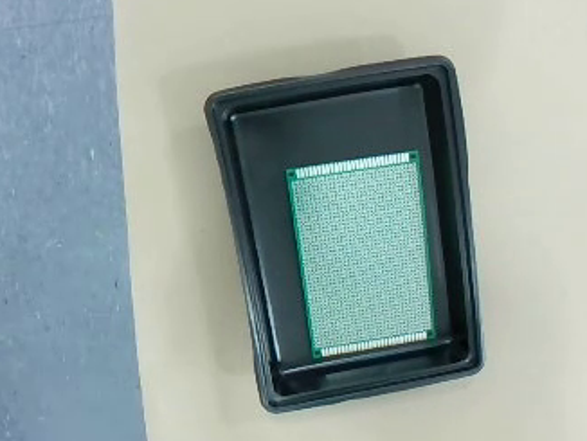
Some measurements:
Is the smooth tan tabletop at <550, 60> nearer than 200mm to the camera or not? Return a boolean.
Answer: false
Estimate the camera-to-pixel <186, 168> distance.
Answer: approx. 376mm
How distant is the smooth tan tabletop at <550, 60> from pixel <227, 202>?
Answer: approx. 222mm
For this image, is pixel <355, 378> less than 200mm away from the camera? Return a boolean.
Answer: false
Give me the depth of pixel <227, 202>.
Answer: approx. 346mm
